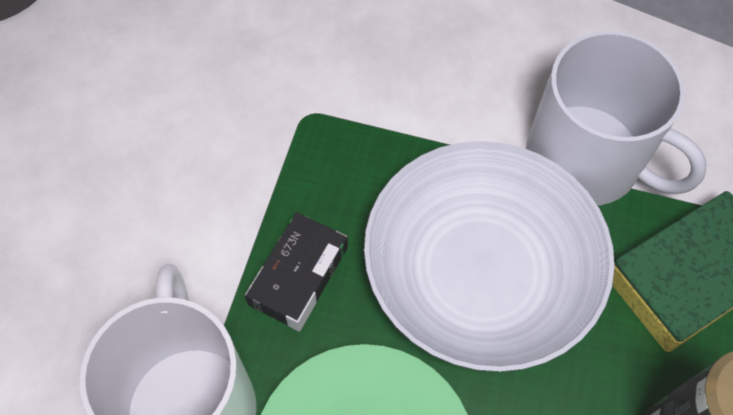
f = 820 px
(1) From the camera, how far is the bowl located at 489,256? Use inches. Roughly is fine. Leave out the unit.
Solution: 23
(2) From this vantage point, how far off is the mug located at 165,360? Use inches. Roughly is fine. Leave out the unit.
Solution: 22
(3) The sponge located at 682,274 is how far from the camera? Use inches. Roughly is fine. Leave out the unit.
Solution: 22
